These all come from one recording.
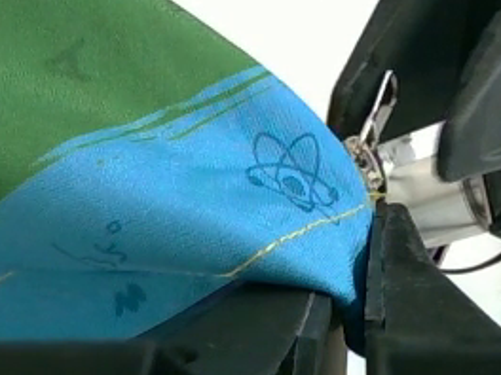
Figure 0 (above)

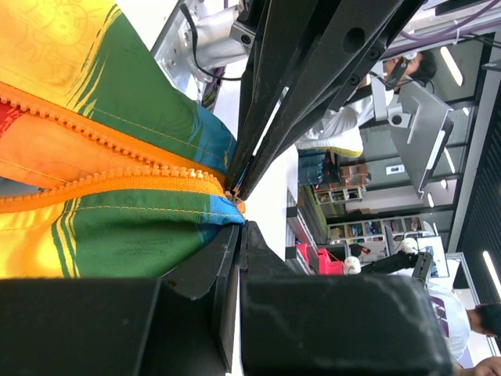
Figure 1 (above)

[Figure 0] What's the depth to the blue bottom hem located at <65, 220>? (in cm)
Maybe 9.9 cm.
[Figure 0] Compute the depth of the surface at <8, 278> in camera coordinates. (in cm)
The surface at <8, 278> sits about 10.9 cm away.
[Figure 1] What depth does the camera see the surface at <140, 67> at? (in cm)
Depth: 15.9 cm.
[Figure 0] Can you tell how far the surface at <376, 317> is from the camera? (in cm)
It's 8.8 cm away.
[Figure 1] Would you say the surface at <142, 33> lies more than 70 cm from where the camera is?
no
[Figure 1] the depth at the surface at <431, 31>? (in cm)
Roughly 62.6 cm from the viewpoint.
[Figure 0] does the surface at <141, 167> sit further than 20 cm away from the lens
no
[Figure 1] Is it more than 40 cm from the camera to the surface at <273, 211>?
yes
